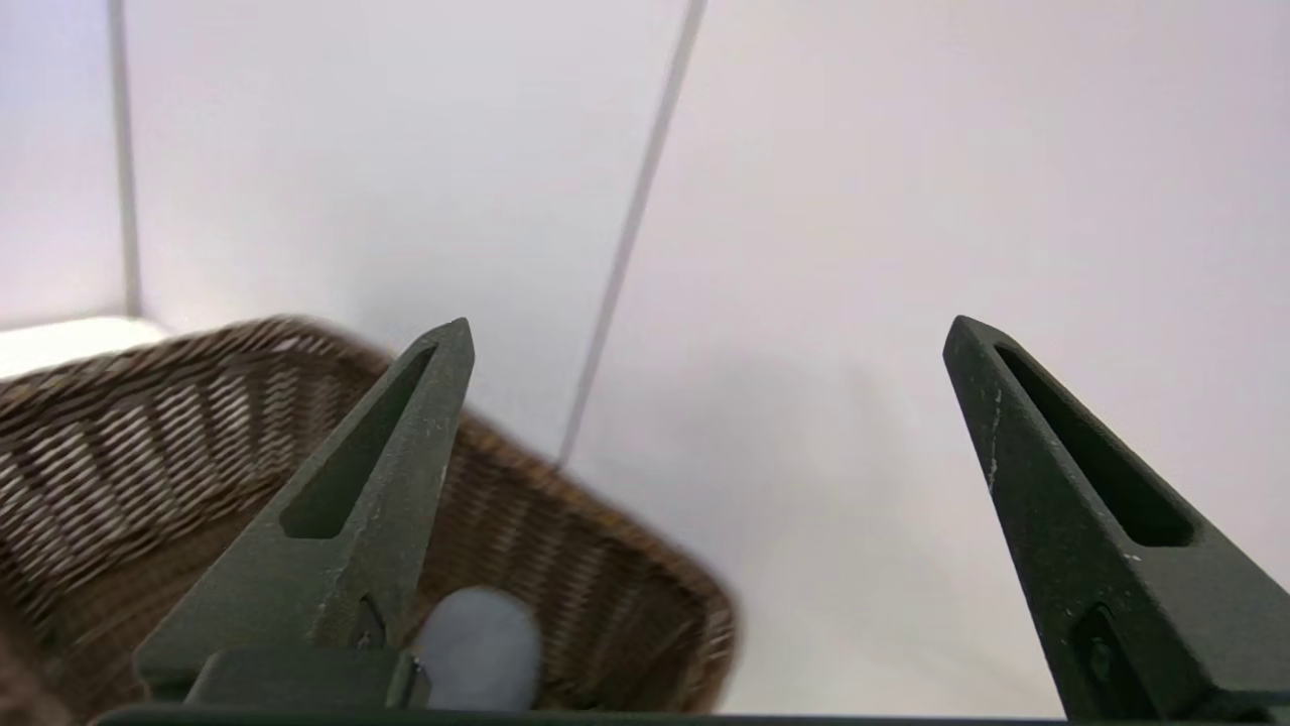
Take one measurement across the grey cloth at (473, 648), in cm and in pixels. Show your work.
True size ≈ 5.6 cm
Edges: (413, 646), (541, 651)
Size in the image = sqrt((541 - 413)^2 + (651 - 646)^2) = 128 px
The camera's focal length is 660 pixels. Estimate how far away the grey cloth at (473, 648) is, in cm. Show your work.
Distance = focal length * true size / size in the image = 660 * 5.6 / 128 = 28.9 cm
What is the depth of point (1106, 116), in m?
0.20
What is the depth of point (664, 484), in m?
0.31
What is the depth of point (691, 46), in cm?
25.2
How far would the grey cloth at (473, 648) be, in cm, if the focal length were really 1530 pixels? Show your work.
Distance = focal length * true size / size in the image = 1530 * 5.6 / 128 = 66.9 cm
